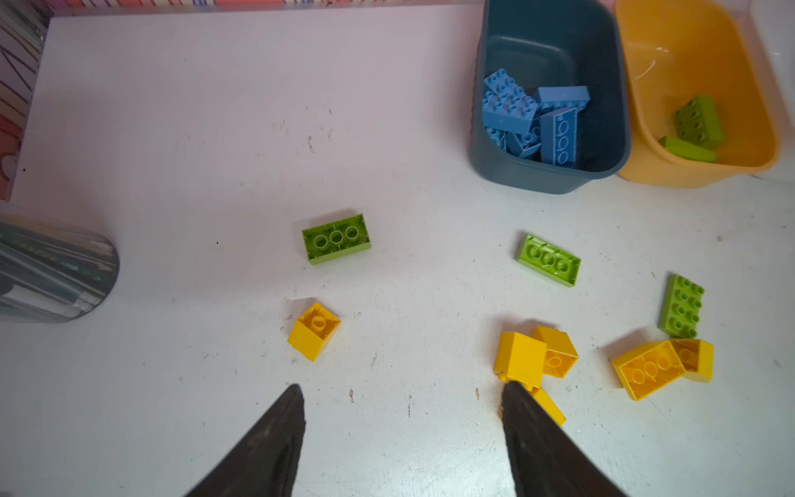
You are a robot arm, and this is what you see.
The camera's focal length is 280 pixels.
Jaw opening for the green lego at [332, 240] in millimetres?
37 mm
What distance separates the yellow-orange container from the camera in millimetres?
399 mm
What depth would a depth sensor at the camera report for the glossy lime brick at [680, 318] in millimetres?
301 mm
Work out how far the green lego at [332, 240] is from the yellow-orange container at [685, 56]. Report lengths in millimetres.
553 mm
How much does the green lego at [332, 240] measure along its longest side in millimetres?
64 mm
